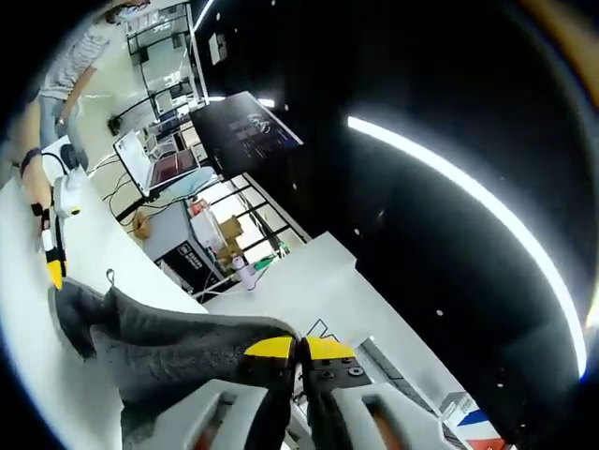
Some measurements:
1. Where along the depth axis is the dark display panel seen at (x=248, y=131), counting from the camera?
Approximately 2.4 feet.
2. Let me know the depth of pixel (x=299, y=320).
About 8.5 feet.
3. Which is closer to the camera if you compare pixel (x=349, y=298) and pixel (x=165, y=123)?
Pixel (x=349, y=298) is nearer.
4. Find the distance between the dark display panel seen at (x=248, y=131) and pixel (x=349, y=298).
Estimated: 8.6 feet.
5. Which of pixel (x=292, y=125) and pixel (x=171, y=130) is at the greater distance from the camera?
Pixel (x=171, y=130) is further.
6. Estimate the distance between the camera and pixel (x=202, y=298).
It's about 8.9 feet away.
7. how far between pixel (x=339, y=275) and pixel (x=165, y=123)
Around 23.5 feet.
8. distance camera pixel (x=339, y=275)
Looks like 9.7 feet.
